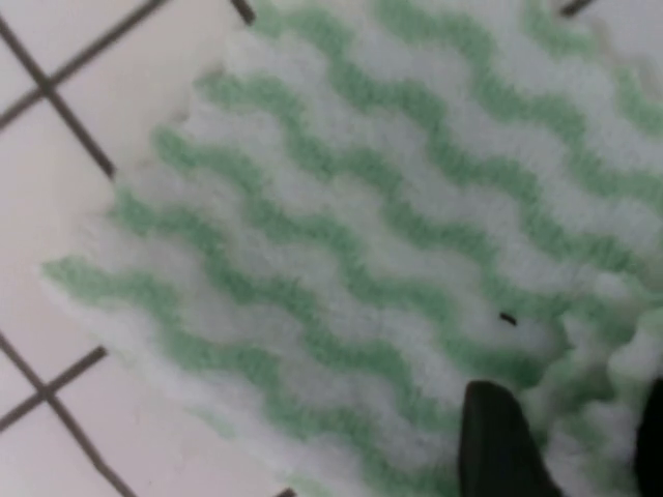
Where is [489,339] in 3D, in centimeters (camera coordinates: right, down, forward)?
(3.1, 1.5, 12.4)

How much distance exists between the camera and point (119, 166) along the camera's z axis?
0.416ft

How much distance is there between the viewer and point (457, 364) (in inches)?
4.89

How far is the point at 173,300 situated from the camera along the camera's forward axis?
0.120 meters

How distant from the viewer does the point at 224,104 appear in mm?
123

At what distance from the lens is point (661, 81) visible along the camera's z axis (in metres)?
0.123

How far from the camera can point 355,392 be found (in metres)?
0.122

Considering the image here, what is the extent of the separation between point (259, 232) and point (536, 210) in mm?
54

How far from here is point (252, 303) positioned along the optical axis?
12.2 centimetres

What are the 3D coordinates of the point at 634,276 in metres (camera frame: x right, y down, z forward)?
(0.059, 0.003, 0.123)

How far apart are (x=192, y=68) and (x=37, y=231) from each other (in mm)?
46

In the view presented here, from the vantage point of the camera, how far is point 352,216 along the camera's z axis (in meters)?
0.124

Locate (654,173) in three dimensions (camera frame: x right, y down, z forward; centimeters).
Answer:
(6.3, -1.7, 12.3)

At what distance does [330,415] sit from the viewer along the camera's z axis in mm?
120

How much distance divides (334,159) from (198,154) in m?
0.027

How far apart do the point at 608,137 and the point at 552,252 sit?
0.080 ft

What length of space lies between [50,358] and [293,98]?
0.073 m

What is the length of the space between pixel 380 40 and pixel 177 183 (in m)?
0.048
